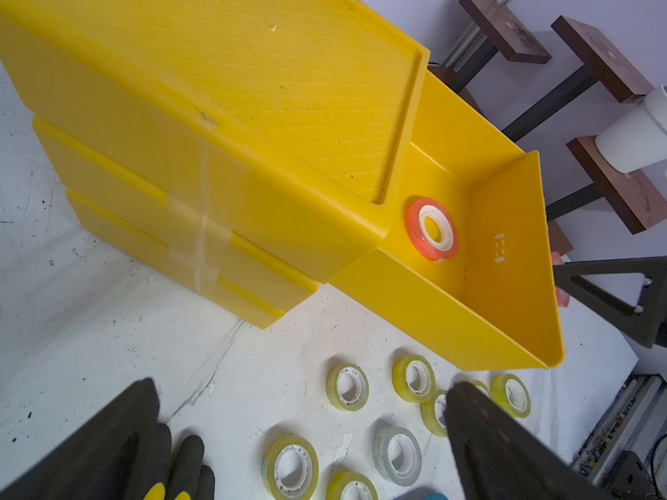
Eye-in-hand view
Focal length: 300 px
What is the depth gap between the gripper fingertips and the yellow drawer near (93, 174), along the approach direction only? No need to be exact. -> about 12 cm
I need to center on the yellow-tinted roll near (290, 447). Shift left or right? -> left
Where does the yellow drawer near (93, 174) sit laterally compared with the fingertips? No need to be exact. -> left 13 cm
my fingertips and the yellow-green tape roll near (510, 394): how far apart? No need to be exact. -> about 43 cm
Depth reading at the yellow-tinted roll near (290, 447)? No need to be exact. -> about 27 cm
camera view, up or down, to get the fingers pointed at the yellow drawer near (93, 174) -> up
